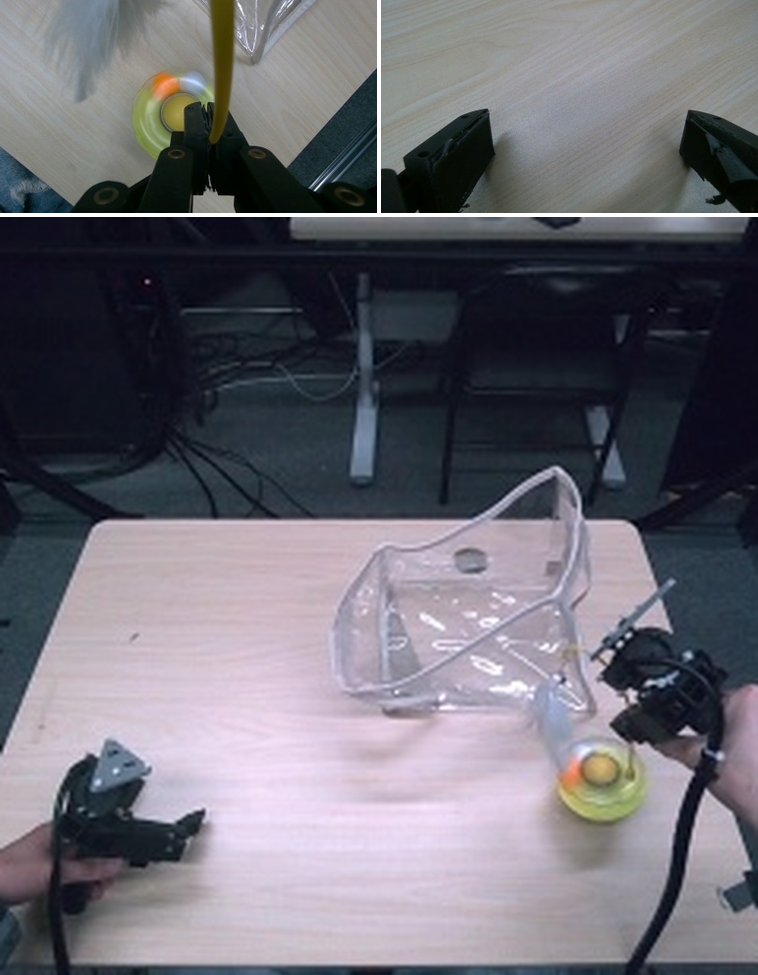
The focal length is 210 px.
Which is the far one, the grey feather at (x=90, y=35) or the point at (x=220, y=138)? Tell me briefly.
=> Farther: the grey feather at (x=90, y=35)
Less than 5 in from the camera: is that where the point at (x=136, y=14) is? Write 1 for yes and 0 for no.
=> 0
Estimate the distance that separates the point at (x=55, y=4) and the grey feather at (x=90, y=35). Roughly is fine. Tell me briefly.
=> Somewhere around 2 in.
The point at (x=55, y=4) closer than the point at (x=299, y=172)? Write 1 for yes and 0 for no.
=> 1
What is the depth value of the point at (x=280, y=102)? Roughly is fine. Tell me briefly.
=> 11 in or so.
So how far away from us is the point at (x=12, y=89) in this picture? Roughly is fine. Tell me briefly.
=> I'd say 9 in.
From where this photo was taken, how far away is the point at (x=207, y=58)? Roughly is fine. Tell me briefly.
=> Around 10 in.
